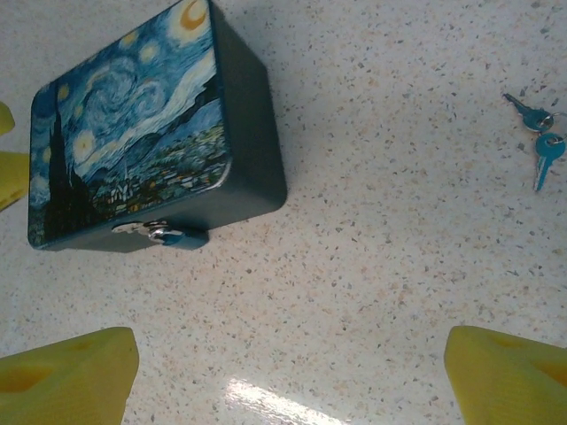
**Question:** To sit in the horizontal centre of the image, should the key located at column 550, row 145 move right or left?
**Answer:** Left

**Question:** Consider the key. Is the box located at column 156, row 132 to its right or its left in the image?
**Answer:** Left

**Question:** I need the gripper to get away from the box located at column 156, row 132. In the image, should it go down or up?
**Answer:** Down

